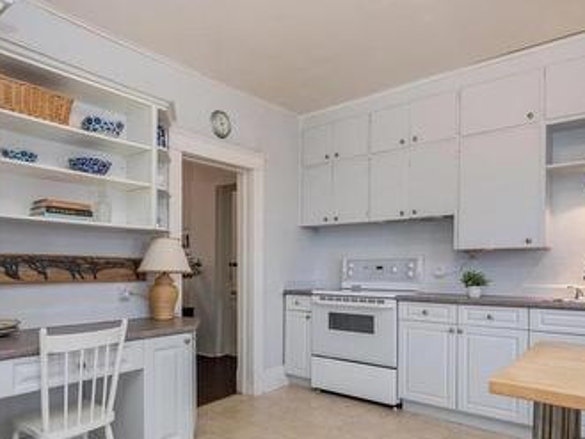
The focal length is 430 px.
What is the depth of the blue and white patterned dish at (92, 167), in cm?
251.4
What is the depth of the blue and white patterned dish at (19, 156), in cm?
232.8
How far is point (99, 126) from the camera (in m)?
2.59
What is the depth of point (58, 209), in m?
2.36
